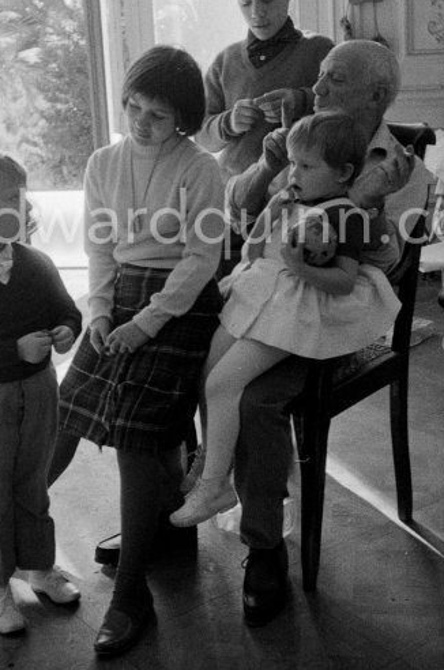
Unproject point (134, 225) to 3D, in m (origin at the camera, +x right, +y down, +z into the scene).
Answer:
(-0.20, -0.25, 2.12)

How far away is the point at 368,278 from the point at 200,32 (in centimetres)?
326

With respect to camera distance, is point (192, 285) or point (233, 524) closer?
point (192, 285)

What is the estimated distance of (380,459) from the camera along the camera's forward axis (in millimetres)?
2879

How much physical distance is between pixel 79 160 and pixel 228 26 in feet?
3.50

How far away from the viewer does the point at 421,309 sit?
4.49 m

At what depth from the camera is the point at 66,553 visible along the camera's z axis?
7.79ft

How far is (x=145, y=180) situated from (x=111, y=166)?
0.09m

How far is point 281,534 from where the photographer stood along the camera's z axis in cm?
210

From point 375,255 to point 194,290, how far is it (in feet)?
1.37

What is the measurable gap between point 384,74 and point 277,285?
0.55 m

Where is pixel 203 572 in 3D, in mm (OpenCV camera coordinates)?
(-44, 556, 2268)

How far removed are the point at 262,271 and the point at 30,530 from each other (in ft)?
2.48

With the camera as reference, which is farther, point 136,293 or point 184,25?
point 184,25

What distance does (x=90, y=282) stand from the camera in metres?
2.23

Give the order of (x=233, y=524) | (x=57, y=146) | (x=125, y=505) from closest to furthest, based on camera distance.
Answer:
(x=125, y=505) < (x=233, y=524) < (x=57, y=146)

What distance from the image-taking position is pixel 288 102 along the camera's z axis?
2.28 m

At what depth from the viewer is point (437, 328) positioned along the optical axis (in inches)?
163

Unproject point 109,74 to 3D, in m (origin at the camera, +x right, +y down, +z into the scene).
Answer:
(-0.61, -1.41, 5.01)

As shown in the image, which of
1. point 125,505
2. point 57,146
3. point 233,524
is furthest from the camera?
point 57,146

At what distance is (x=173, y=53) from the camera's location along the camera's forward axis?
1.98m

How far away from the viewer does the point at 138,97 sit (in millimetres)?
1985

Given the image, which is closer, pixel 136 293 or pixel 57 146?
pixel 136 293
